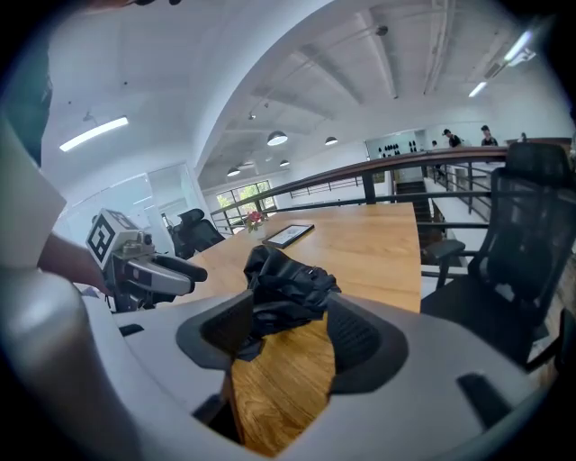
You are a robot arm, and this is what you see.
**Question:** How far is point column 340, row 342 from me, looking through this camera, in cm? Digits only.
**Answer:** 6.7

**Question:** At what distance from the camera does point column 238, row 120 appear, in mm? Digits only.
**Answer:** 3200

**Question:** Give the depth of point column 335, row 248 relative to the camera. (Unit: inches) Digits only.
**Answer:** 16.0

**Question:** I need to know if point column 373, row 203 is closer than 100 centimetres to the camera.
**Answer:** yes

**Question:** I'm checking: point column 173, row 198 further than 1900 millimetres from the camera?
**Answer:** yes

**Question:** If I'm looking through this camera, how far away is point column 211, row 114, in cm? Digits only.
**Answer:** 146.1

